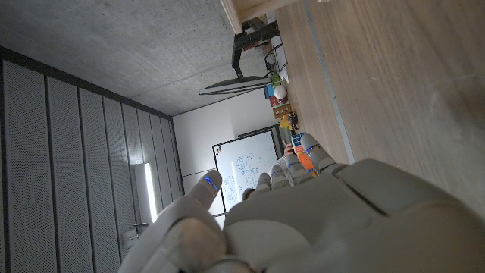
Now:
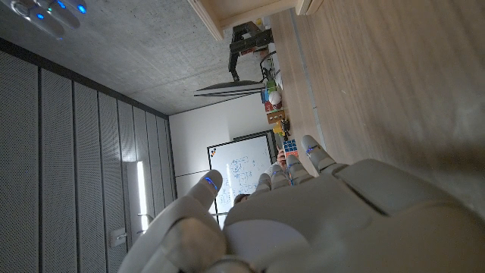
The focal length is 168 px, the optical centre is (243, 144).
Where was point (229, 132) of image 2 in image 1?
[234, 129]
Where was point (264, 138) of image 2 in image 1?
[269, 134]
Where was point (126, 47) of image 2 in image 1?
[128, 50]
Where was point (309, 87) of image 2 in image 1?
[326, 77]
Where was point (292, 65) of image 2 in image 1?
[303, 56]
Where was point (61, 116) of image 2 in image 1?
[68, 122]
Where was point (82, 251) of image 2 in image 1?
[97, 253]
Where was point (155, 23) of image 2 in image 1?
[156, 24]
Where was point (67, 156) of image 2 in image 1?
[76, 161]
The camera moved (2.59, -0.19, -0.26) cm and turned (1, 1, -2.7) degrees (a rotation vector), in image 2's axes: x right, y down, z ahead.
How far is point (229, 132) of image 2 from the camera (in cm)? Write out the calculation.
In image 1: (234, 129)
Lens distortion: small
Corrected for the turn = (234, 129) rotated by (-1, -1, 2.7) degrees = (232, 131)
Parallax in x = 232 − 229 = 3 px, too small to triangulate
Depth ≈ 245.1 cm
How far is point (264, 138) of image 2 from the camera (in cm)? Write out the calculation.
In image 1: (269, 134)
Lens distortion: small
Corrected for the turn = (269, 134) rotated by (-1, -1, 2.7) degrees = (266, 138)
Parallax in x = 266 − 264 = 2 px, too small to triangulate
Depth ≈ 204.0 cm
